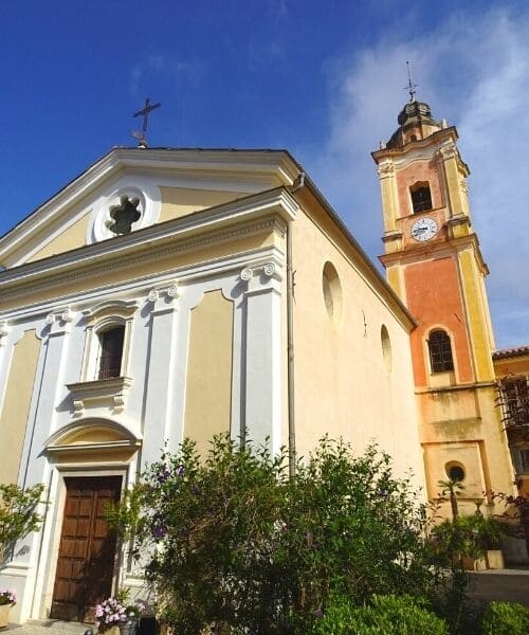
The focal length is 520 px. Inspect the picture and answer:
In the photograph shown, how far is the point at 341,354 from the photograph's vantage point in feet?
37.5

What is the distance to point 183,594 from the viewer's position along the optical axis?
5938 mm

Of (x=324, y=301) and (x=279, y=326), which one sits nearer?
(x=279, y=326)

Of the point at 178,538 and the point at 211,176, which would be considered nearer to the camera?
the point at 178,538

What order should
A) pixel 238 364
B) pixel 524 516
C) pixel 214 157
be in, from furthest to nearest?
pixel 214 157, pixel 238 364, pixel 524 516

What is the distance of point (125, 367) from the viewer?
400 inches

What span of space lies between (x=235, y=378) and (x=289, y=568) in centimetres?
388

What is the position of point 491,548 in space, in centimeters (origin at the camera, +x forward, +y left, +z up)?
(1470, -640, -652)

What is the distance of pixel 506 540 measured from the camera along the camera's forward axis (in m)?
15.2

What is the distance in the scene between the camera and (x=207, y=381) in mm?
9125

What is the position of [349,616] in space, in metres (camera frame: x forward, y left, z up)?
(4.51, -0.74, -2.59)

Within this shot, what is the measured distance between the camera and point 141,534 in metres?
7.72

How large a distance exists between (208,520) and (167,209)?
24.0 ft

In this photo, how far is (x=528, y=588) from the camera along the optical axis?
36.1 feet

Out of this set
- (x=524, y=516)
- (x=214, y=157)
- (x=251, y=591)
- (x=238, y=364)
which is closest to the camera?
(x=524, y=516)

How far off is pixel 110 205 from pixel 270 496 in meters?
8.95

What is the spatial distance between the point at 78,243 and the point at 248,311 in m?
5.64

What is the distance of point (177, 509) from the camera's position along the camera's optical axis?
6.37 metres

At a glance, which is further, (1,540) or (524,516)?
(1,540)

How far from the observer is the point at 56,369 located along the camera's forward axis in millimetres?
11023

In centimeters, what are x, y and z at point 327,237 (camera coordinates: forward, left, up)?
(1178, -142, 181)

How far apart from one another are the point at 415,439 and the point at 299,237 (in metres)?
9.18

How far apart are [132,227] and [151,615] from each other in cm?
779
